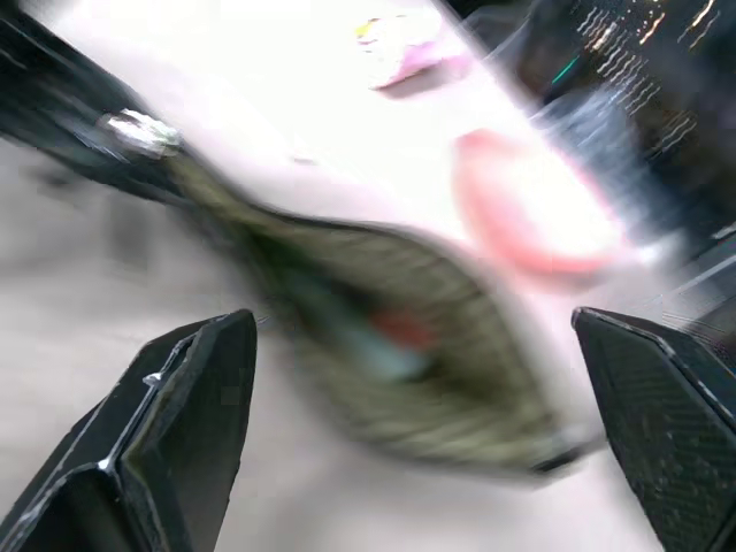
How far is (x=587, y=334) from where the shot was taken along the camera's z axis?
9.6 cm

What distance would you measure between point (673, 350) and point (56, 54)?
6.88 inches

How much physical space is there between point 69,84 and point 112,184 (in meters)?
0.031

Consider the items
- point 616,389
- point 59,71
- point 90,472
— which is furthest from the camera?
point 59,71

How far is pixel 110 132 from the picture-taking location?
0.457 feet

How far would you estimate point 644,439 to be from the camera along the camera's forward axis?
0.075 metres

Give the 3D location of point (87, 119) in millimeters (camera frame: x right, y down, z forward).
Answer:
(-85, -49, 138)

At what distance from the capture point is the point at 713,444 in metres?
0.060

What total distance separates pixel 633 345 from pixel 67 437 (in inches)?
3.47

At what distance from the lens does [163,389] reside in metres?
0.064

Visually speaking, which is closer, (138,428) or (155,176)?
(138,428)

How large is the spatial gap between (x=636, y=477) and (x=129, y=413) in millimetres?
82

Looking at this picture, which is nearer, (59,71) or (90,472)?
(90,472)

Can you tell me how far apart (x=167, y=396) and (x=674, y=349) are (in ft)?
0.252

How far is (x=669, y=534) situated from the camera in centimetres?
6.9

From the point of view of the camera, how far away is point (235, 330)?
8.7cm

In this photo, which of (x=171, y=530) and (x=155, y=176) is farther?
(x=155, y=176)

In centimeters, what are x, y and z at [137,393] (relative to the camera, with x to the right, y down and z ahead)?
(-3.1, 1.6, 6.3)

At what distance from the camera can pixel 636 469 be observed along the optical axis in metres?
0.078

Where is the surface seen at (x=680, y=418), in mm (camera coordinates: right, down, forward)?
(46, 21, 65)

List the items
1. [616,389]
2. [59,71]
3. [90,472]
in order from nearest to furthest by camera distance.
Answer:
[90,472] → [616,389] → [59,71]

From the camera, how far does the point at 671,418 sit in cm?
6.8

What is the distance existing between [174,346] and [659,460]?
7.9 centimetres
